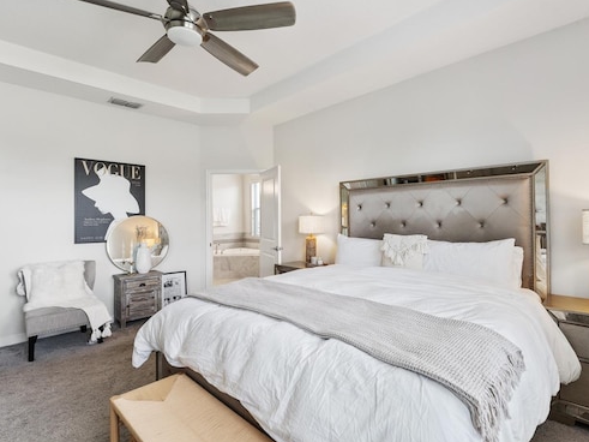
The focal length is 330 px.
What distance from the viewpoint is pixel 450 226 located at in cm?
287

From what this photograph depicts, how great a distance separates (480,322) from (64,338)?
4146 millimetres

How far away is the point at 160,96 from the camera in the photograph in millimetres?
4105

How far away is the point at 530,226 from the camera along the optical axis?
7.88 ft

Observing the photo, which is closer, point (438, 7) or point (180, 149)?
point (438, 7)

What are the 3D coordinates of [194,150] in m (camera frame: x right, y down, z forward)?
(-1.46, -1.05, 4.98)

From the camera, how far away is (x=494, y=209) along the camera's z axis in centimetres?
260

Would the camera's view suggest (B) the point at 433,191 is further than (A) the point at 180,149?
No

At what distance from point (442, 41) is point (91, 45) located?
3133 millimetres

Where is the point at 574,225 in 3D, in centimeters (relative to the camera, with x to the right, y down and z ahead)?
(206, 3, 229)

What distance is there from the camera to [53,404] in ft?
7.97

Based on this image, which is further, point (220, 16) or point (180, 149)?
point (180, 149)

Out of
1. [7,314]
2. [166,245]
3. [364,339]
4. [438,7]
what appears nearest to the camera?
[364,339]

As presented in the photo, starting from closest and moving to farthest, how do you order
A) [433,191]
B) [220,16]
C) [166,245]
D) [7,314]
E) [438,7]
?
[220,16] → [438,7] → [433,191] → [7,314] → [166,245]

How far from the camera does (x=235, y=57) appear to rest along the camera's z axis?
7.99 feet

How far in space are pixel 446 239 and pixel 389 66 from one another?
170cm

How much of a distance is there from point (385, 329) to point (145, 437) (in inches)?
40.5

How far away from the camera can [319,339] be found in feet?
4.53

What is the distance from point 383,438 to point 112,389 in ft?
7.85

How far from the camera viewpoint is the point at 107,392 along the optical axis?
2.57m

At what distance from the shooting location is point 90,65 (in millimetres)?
3572

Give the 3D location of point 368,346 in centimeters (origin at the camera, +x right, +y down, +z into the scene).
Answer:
(28, 46, 121)

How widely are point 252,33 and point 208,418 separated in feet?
9.38
